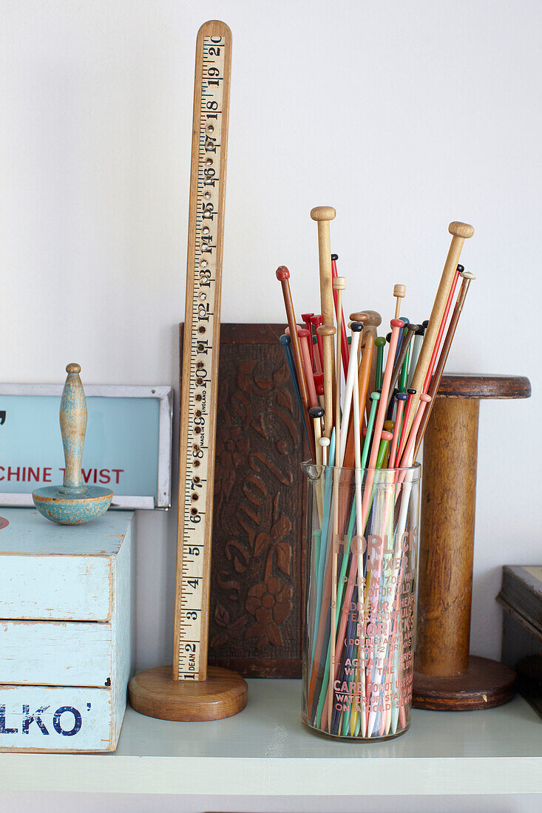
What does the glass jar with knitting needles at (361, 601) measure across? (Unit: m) It measures about 0.078 m.
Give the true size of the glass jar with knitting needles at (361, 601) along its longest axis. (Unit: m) Roughly 0.194 m.
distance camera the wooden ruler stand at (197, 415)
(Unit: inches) Approximately 34.5 in.
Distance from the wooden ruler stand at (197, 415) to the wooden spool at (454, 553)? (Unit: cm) Somewhere around 23.2 cm.
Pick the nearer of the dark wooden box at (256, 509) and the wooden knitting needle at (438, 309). The closer one is the wooden knitting needle.
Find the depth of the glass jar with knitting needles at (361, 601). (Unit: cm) Around 81.7 cm.
